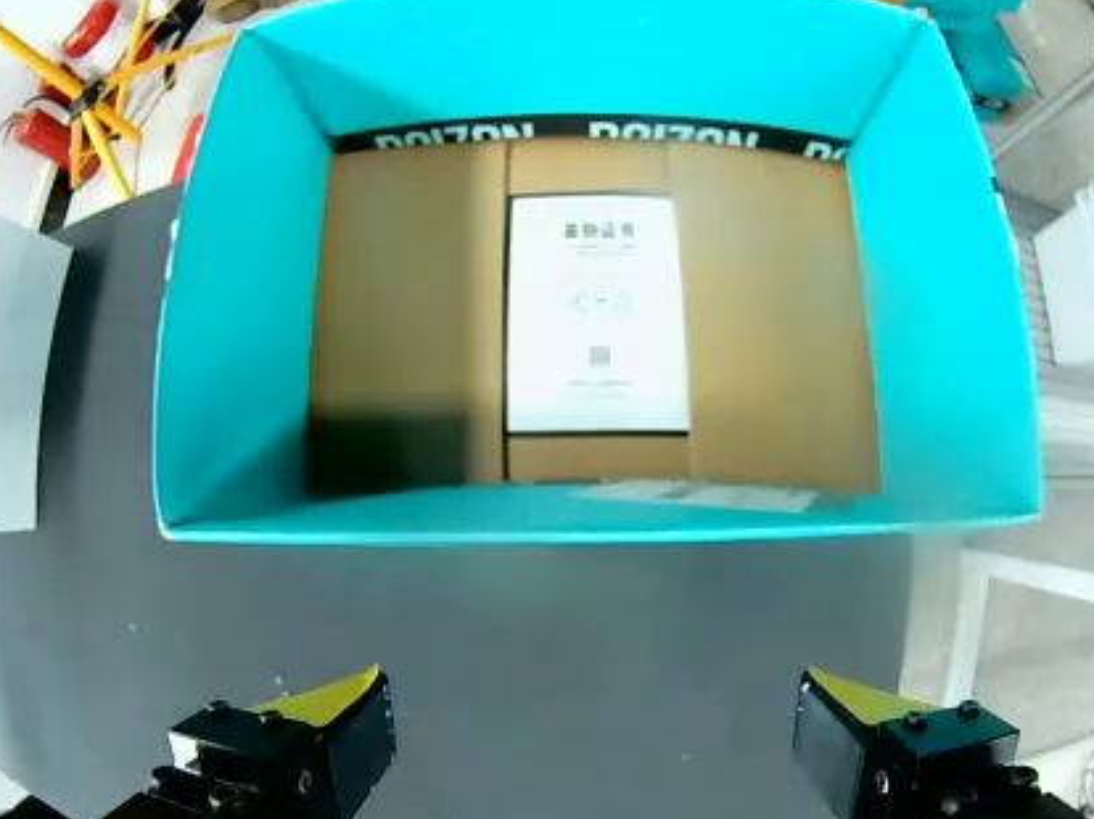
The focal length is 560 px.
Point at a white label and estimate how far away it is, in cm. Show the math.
Pixel: (598, 310)
Edge pixels: (506, 314), (683, 314)
Apparent size = 683 - 506 = 177 px
Physical size: about 11.5 cm
Depth = focal length * physical size / apparent size = 560 * 11.5 / 177 = 36.4 cm
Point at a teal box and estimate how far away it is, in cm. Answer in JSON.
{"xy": [228, 257], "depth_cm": 23.5}
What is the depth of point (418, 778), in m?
0.351
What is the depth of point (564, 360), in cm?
34.9
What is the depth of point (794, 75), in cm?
26.2
